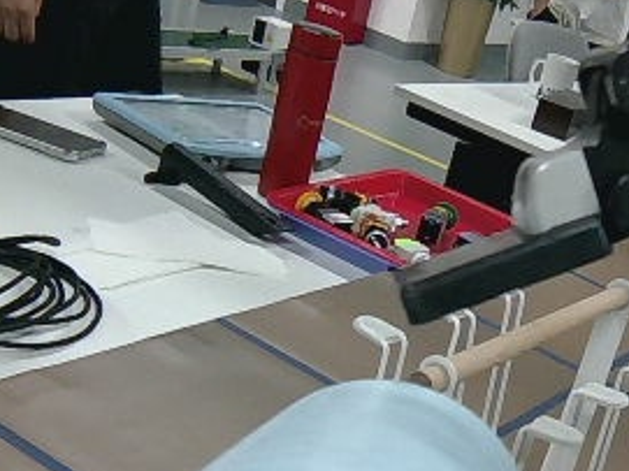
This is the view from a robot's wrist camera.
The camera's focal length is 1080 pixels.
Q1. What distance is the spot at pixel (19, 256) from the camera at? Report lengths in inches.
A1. Maybe 41.9 in.

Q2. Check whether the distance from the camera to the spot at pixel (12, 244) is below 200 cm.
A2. Yes.

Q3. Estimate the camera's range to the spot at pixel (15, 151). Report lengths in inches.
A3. About 53.4 in from the camera.

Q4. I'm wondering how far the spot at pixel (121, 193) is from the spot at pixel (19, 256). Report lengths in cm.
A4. My estimate is 25.9 cm.

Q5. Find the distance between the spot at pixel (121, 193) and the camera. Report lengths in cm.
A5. About 130.8 cm.

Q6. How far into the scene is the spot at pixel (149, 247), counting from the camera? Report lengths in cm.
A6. About 118.0 cm.

